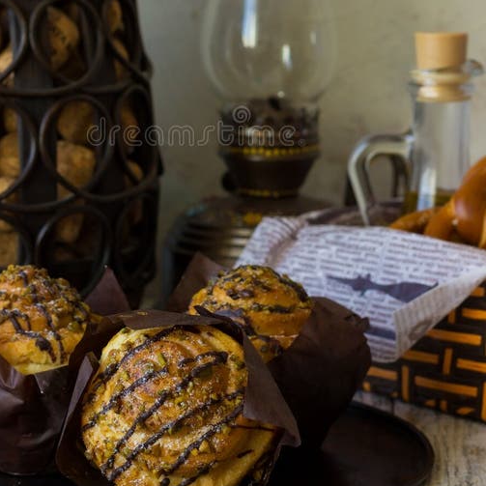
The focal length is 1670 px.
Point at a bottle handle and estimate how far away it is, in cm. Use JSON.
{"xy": [365, 160], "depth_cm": 92.0}
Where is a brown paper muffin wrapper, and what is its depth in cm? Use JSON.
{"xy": [254, 409], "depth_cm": 66.5}
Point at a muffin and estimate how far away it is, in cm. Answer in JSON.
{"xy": [173, 417], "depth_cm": 67.2}
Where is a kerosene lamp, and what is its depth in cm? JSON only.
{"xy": [261, 33], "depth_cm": 99.7}
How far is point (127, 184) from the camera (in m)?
0.917
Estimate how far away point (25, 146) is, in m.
0.864
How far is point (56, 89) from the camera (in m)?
0.862
